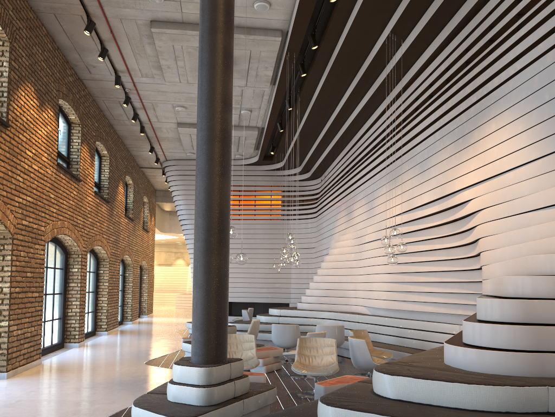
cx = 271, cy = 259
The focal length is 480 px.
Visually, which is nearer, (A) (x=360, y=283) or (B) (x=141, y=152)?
(A) (x=360, y=283)

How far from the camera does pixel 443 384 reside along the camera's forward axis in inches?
122

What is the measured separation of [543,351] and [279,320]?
901 cm

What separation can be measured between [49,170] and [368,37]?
630 cm

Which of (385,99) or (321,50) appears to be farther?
(385,99)

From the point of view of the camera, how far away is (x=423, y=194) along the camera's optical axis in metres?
7.83

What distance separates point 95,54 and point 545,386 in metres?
9.88

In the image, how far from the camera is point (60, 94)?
377 inches

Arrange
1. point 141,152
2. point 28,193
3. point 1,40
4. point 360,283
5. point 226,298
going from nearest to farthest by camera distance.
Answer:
point 226,298
point 1,40
point 28,193
point 360,283
point 141,152

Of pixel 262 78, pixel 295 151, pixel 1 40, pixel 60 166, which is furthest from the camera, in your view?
pixel 295 151

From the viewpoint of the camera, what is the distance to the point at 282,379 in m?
7.79

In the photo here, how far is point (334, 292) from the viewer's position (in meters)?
12.0

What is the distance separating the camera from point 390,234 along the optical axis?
755 cm

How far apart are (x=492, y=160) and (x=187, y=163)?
13448 mm

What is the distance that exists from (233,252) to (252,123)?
5517mm

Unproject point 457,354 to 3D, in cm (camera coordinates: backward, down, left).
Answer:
(-358, 70, -139)

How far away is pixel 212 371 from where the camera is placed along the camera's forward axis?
4.65 metres

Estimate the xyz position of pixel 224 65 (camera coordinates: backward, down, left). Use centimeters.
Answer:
(-499, -203, 50)

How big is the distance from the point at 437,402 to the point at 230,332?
6.46m

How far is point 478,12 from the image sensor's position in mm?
6364

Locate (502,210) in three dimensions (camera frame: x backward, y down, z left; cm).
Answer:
(-559, -58, -270)

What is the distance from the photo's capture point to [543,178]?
4912 millimetres

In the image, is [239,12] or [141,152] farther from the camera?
[141,152]
